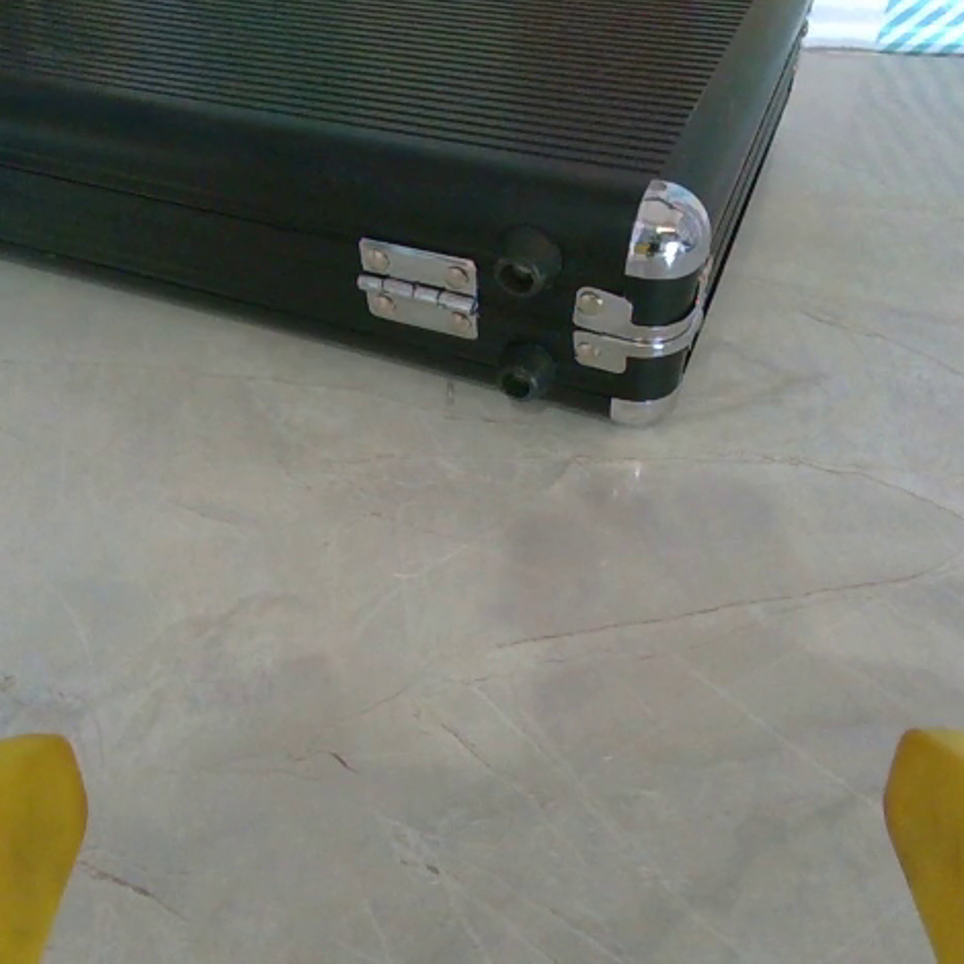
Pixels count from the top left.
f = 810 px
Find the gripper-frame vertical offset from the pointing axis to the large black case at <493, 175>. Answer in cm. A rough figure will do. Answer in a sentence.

The up/down offset of the large black case at <493, 175> from the tool axis, in the gripper frame, is 5 cm up.

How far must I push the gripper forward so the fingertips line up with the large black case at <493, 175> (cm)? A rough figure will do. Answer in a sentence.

The forward offset of the large black case at <493, 175> from the gripper's fingertips along the approach axis is 12 cm.

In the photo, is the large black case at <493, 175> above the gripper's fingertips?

Yes.

